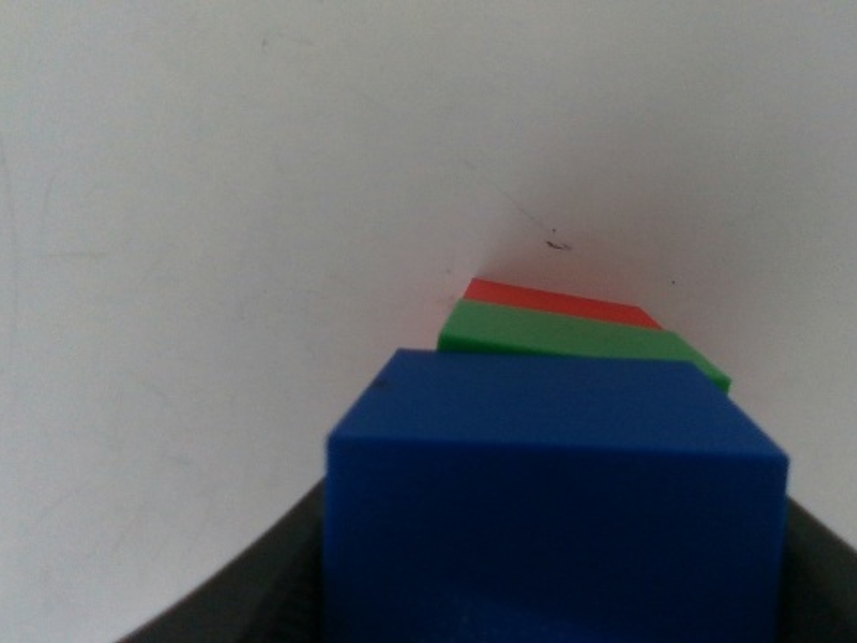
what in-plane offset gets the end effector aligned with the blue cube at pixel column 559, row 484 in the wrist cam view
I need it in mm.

right by 1 millimeter, then up by 24 millimeters

